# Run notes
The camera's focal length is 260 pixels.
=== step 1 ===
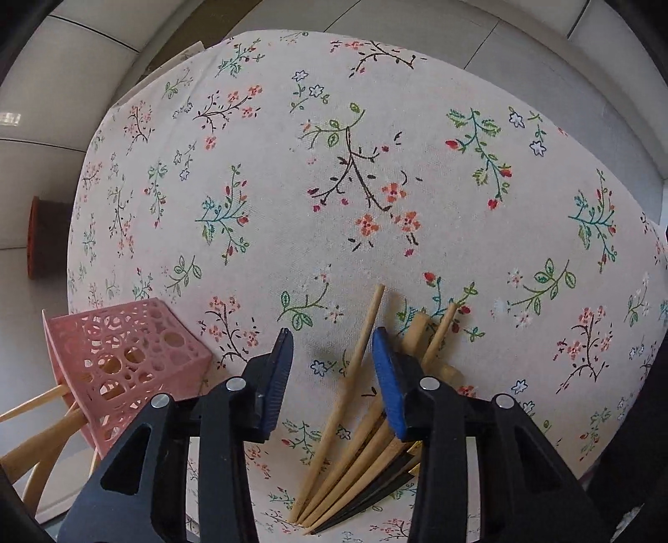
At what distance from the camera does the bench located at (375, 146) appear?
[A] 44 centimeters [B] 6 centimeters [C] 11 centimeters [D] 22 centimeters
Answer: [C] 11 centimeters
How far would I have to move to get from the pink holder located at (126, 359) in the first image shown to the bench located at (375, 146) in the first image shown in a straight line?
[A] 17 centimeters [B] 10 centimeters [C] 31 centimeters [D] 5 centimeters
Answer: [A] 17 centimeters
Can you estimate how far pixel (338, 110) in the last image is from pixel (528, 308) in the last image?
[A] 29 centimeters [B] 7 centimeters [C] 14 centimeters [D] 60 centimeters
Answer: [C] 14 centimeters
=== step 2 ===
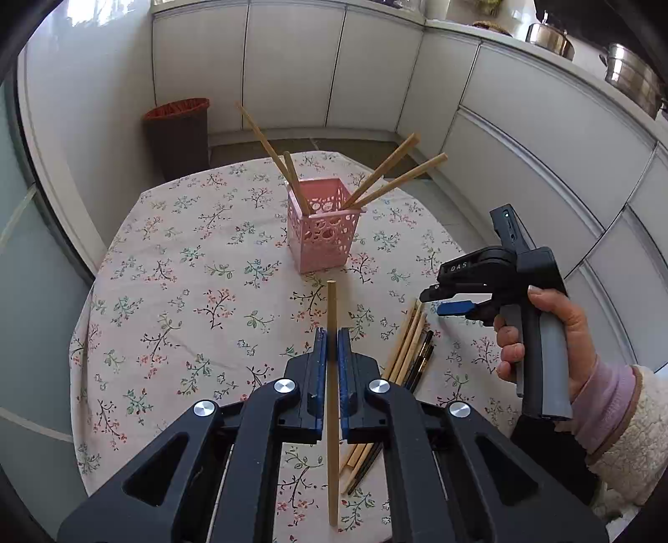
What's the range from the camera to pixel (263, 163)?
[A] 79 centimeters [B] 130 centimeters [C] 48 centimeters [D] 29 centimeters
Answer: [C] 48 centimeters
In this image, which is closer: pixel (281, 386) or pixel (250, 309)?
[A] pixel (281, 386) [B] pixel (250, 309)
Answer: [A] pixel (281, 386)
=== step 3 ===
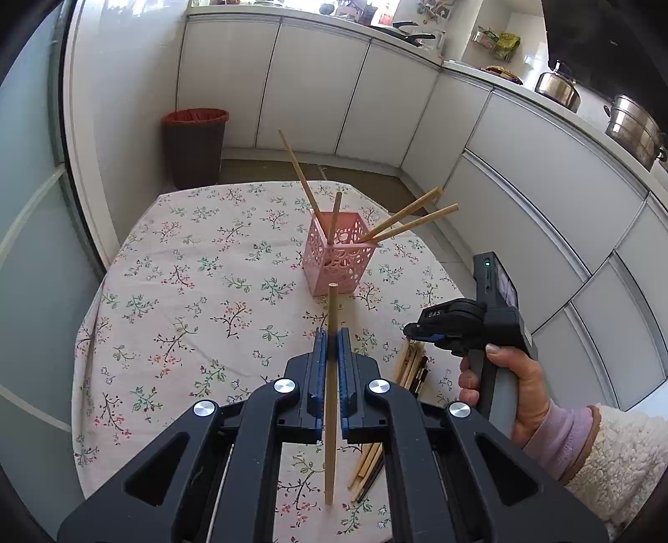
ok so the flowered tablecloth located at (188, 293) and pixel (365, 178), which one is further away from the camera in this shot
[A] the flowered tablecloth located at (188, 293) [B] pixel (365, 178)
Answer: [B] pixel (365, 178)
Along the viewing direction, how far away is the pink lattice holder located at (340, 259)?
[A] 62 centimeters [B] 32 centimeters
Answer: [B] 32 centimeters
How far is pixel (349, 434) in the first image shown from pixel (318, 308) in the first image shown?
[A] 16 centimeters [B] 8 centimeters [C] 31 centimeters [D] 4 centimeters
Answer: [B] 8 centimeters
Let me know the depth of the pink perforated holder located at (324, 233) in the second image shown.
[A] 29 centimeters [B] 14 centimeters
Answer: [A] 29 centimeters
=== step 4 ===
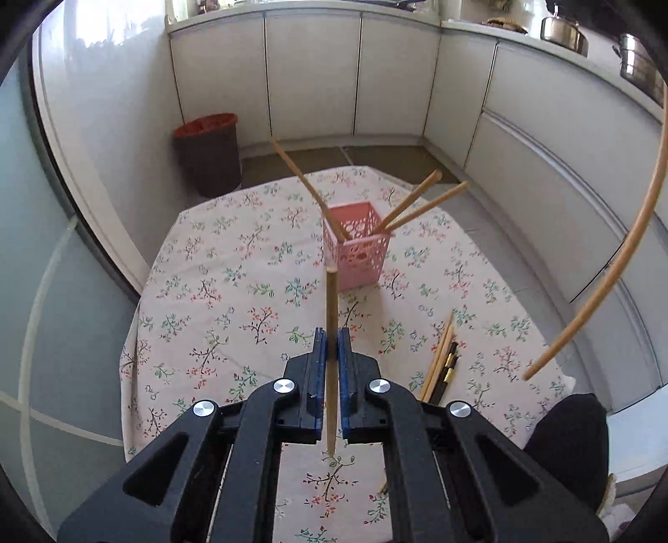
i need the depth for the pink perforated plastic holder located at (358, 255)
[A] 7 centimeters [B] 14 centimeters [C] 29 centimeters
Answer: [C] 29 centimeters
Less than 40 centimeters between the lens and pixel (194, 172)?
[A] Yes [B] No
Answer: [B] No
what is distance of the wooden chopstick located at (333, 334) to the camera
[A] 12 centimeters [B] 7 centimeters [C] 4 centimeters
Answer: [A] 12 centimeters
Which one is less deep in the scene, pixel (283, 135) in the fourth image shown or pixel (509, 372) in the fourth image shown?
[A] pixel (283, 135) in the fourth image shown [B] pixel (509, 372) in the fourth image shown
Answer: [B] pixel (509, 372) in the fourth image shown
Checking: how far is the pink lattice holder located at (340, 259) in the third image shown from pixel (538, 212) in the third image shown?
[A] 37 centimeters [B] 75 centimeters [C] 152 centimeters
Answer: [B] 75 centimeters
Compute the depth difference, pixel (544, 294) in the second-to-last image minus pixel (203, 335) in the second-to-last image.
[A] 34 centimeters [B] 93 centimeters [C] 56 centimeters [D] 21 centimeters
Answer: [A] 34 centimeters
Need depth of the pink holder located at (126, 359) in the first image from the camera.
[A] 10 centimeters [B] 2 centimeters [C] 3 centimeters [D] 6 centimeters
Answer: [A] 10 centimeters
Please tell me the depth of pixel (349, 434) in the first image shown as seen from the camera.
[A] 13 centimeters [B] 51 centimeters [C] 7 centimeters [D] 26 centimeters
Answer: [A] 13 centimeters
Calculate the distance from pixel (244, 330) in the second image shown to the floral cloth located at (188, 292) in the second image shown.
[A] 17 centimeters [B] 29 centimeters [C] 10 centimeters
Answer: [C] 10 centimeters
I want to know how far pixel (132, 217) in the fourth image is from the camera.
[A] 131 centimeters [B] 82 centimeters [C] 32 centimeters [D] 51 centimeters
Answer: [D] 51 centimeters
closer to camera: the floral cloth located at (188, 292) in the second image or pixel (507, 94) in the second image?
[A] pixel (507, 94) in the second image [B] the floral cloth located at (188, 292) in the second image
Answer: [B] the floral cloth located at (188, 292) in the second image
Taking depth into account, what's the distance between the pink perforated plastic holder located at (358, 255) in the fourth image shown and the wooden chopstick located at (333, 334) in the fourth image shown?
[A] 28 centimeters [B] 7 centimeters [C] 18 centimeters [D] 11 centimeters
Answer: [C] 18 centimeters
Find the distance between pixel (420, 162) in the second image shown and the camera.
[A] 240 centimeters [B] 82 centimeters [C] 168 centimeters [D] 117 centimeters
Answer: [D] 117 centimeters
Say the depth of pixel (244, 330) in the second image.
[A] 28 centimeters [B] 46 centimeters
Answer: [A] 28 centimeters
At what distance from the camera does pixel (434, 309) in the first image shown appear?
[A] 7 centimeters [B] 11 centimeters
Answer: [B] 11 centimeters
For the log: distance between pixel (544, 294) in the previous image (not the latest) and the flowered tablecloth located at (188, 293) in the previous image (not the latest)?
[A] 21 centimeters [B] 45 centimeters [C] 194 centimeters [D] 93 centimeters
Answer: [D] 93 centimeters
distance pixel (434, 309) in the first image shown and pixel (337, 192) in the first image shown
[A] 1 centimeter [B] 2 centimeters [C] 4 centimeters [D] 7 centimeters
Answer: [D] 7 centimeters
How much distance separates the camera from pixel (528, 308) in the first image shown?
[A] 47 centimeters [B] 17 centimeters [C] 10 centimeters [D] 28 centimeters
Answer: [C] 10 centimeters
